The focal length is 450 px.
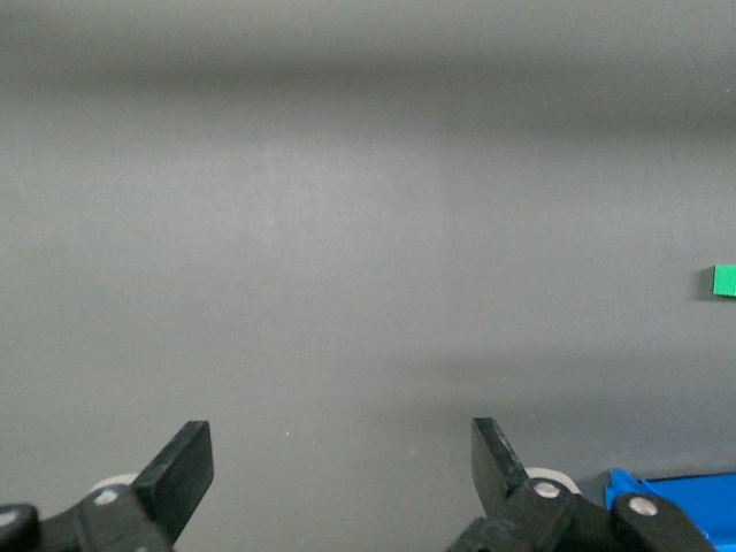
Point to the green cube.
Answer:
(725,281)

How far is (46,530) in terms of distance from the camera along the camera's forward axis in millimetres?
103

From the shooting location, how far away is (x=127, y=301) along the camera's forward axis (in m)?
0.557

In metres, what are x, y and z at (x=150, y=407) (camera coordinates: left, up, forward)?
(0.281, -0.161, 0.562)

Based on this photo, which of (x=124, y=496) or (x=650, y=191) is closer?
(x=124, y=496)

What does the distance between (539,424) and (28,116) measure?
742mm

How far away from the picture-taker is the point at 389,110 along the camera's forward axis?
540 mm

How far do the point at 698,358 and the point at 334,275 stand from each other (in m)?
0.462

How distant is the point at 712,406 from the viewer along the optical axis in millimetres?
547

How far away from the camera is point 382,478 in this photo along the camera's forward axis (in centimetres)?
56.0

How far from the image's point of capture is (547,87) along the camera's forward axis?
534 mm

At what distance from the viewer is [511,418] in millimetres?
553

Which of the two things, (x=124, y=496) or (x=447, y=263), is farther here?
(x=447, y=263)

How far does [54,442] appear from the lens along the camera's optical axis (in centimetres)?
56.7

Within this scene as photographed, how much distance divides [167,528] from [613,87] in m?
0.617

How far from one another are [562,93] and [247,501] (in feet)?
2.102

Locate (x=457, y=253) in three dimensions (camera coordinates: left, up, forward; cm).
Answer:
(-10.5, 3.4, 54.6)
